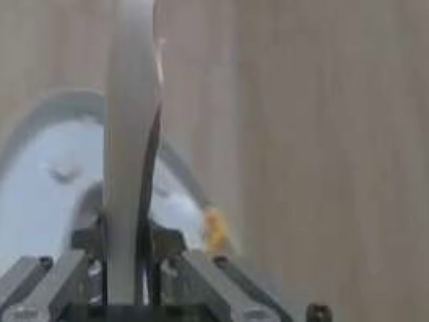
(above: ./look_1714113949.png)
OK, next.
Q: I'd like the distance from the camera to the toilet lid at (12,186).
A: roughly 541 millimeters
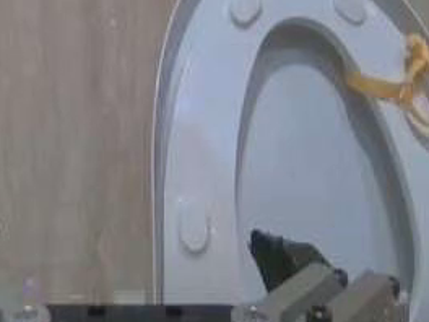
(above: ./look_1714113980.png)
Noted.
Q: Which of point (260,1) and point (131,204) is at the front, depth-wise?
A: point (260,1)
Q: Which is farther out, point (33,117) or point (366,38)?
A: point (33,117)
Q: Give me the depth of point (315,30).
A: roughly 645 millimeters
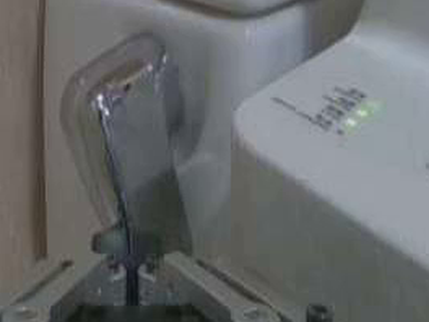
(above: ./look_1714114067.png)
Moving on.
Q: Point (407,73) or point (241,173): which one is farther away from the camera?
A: point (407,73)
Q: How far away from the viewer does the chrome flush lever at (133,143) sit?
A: roughly 202 millimeters
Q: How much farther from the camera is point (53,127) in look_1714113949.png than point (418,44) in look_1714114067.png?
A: 395 millimeters
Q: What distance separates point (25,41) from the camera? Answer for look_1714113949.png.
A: roughly 854 millimeters
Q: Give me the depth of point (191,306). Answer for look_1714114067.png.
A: roughly 157 millimeters
